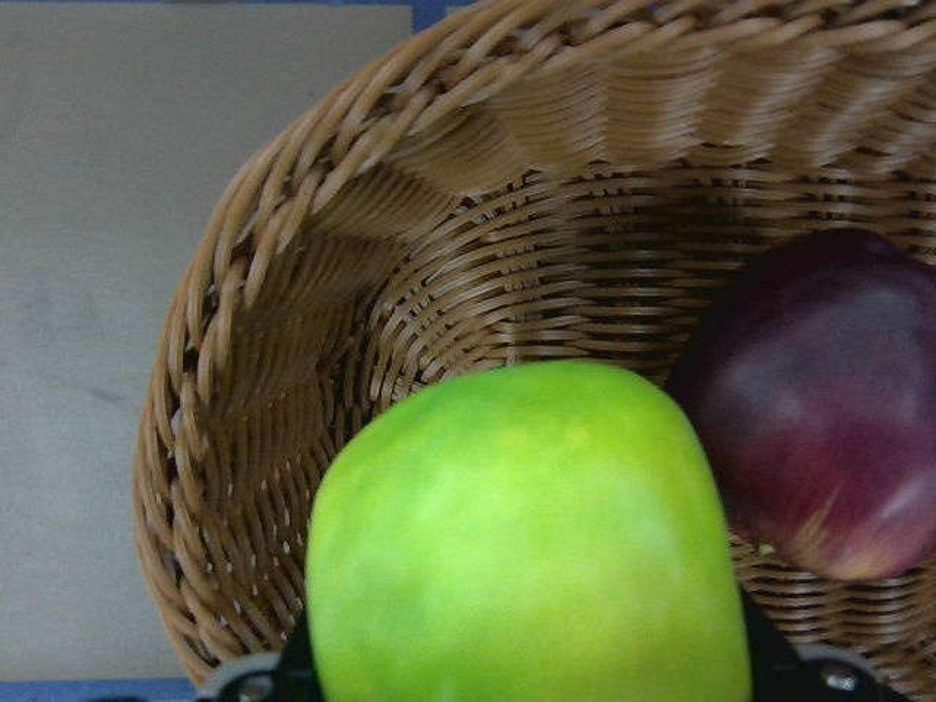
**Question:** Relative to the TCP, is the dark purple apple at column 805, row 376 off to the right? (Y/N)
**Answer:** Y

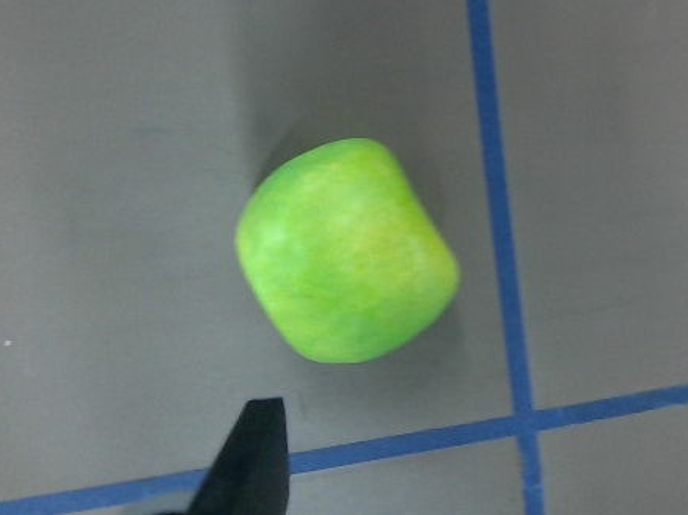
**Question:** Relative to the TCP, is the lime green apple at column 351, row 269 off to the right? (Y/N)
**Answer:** N

